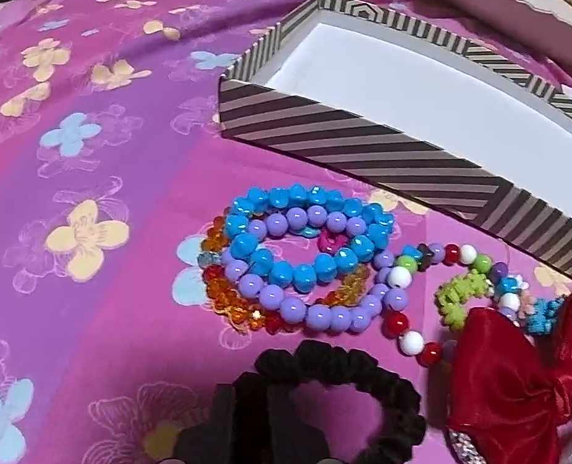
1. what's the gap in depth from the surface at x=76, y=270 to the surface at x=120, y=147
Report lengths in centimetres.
5.0
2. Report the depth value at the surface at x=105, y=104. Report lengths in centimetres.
22.0
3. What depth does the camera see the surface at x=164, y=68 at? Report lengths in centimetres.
25.5
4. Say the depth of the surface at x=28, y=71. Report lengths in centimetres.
23.3
